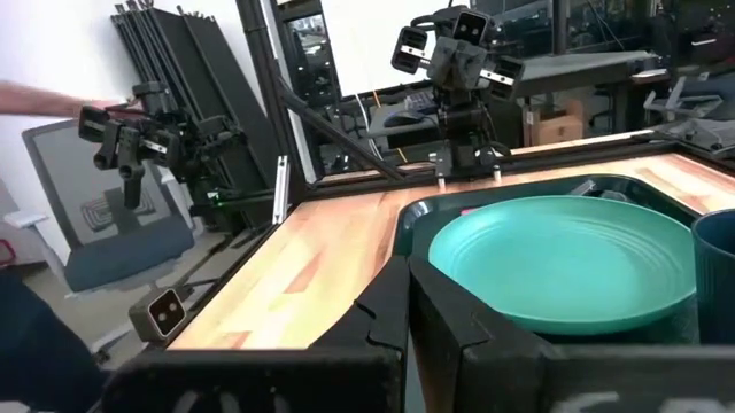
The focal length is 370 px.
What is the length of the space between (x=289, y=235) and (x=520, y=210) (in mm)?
381

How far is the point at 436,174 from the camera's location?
28.52 inches

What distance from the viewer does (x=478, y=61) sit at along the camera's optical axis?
20.29 inches

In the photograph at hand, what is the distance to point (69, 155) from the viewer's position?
183.5cm

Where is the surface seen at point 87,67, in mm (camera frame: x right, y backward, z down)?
(-2005, -2582, -990)

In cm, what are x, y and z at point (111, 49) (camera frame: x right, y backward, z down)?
(-194.6, -273.8, -117.8)

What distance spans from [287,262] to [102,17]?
3.196 meters

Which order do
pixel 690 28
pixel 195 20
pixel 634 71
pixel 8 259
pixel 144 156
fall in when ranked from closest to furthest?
1. pixel 144 156
2. pixel 634 71
3. pixel 690 28
4. pixel 195 20
5. pixel 8 259

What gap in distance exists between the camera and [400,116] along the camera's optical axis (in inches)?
42.89

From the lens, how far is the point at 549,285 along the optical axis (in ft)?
1.232

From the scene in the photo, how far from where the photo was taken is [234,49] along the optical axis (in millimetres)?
3239

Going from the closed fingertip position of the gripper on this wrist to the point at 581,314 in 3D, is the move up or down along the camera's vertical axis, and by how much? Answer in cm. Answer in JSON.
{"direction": "down", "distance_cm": 7.6}

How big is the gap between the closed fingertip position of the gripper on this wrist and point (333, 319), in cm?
31.6

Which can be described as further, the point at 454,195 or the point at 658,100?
the point at 658,100

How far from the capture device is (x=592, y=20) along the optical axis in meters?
2.583

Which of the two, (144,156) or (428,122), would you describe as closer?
(144,156)

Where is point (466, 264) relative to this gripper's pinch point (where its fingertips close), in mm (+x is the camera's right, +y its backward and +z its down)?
(99, -327, 48)

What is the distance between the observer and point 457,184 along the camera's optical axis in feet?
2.400

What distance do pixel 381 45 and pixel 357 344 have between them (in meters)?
3.356

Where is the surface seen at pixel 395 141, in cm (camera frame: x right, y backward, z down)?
(6.7, -111.1, -19.8)

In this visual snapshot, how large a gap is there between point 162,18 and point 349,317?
10.696ft

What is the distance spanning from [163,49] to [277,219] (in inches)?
102.72

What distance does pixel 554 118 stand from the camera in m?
2.864

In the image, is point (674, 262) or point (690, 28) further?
point (690, 28)

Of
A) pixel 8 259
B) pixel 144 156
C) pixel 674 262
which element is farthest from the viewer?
pixel 8 259

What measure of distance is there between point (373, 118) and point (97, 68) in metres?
2.464

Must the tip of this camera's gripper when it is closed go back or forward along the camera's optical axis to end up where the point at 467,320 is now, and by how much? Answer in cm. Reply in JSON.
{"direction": "back", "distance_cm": 4.2}
